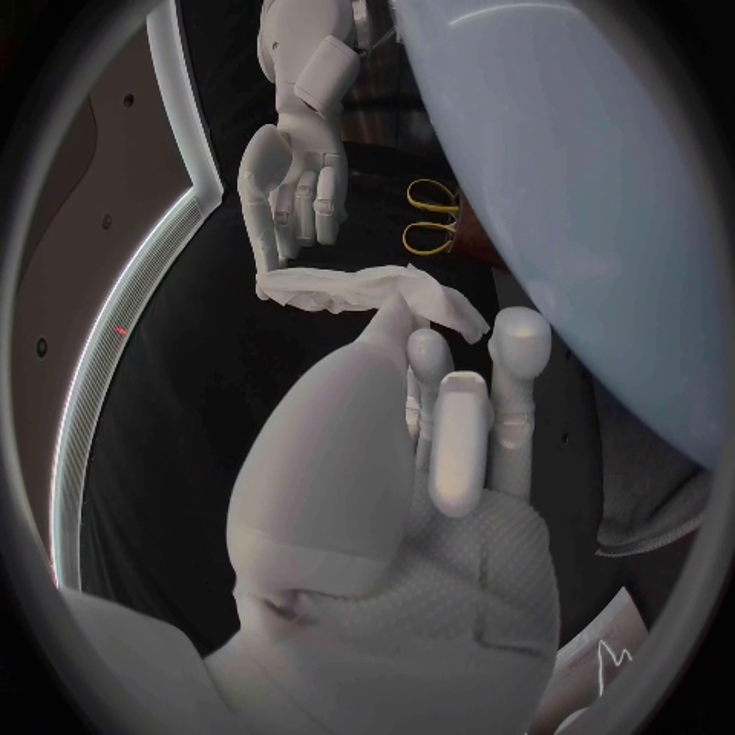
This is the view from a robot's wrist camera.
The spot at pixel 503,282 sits 28.1 centimeters from the camera.
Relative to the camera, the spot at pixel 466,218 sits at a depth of 21.5 centimeters.
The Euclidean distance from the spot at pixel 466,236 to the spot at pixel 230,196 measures 142.0 centimeters.
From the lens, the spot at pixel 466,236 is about 22.8 centimeters away.
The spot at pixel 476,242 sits 22.9 centimeters from the camera.
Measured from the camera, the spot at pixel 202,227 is 85.7 centimeters away.
